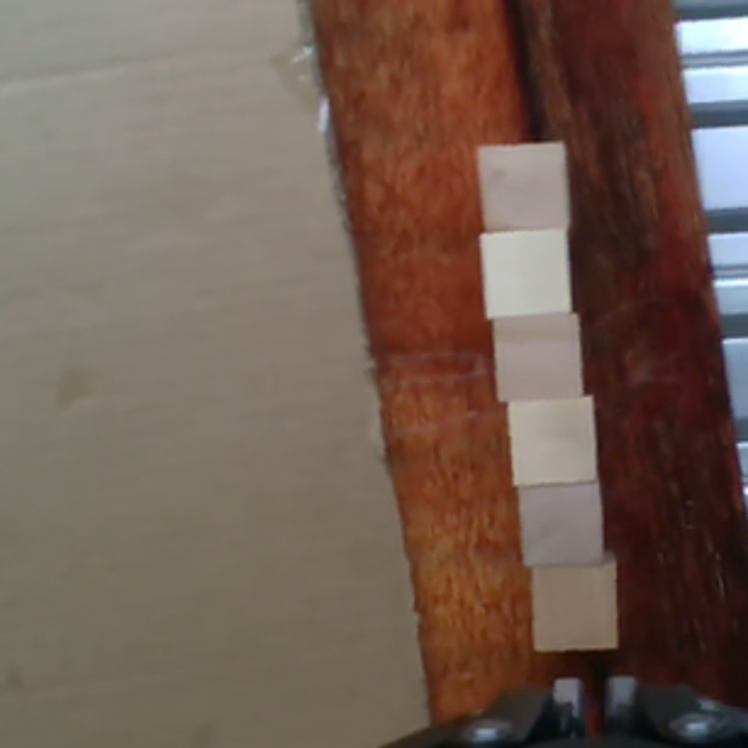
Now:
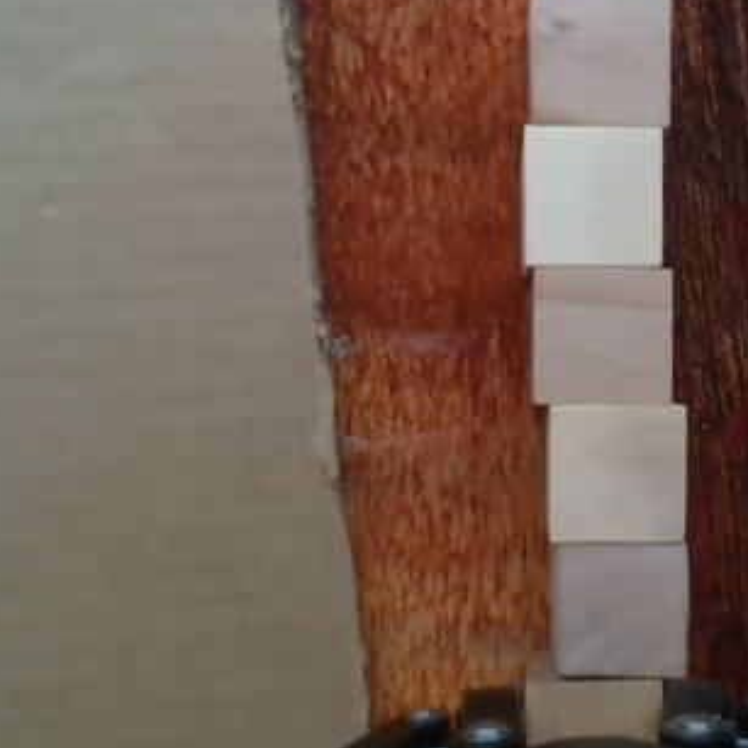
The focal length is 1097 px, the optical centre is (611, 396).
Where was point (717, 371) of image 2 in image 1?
[624, 374]
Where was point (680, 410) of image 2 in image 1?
[589, 400]
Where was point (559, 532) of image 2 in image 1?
[518, 480]
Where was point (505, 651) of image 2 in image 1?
[498, 561]
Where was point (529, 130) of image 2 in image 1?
[483, 236]
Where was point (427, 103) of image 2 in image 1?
[427, 217]
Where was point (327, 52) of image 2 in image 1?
[362, 192]
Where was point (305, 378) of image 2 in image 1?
[361, 395]
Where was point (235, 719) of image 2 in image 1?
[331, 609]
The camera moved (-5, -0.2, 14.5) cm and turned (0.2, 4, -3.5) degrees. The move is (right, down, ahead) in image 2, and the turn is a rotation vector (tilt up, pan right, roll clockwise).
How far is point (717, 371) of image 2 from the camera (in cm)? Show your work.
In image 1: (624, 374)
Lens distortion: small
Corrected for the turn = (624, 374) rotated by (-0.2, -4, 3.5) degrees = (549, 376)
Parallax in x = 549 - 717 = -168 px
Pixels from centre = 549 - 611 = -62 px
Depth = (focal length × move right - pixels from centre × move ahead) / parallax = (1097 × (-5) - (-62) × 14.5) / (-168) = (-5485 - (-899)) / (-168) = -4586 / (-168) = 27.3 cm
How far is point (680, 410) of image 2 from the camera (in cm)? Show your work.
In image 1: (589, 400)
Lens distortion: small
Corrected for the turn = (589, 400) rotated by (-0.2, -4, 3.5) degrees = (512, 400)
Parallax in x = 512 - 680 = -168 px
Pixels from centre = 512 - 611 = -99 px
Depth = (focal length × move right - pixels from centre × move ahead) / parallax = (1097 × (-5) - (-99) × 14.5) / (-168) = (-5485 - (-1435.5)) / (-168) = -4049.5 / (-168) = 24.1 cm
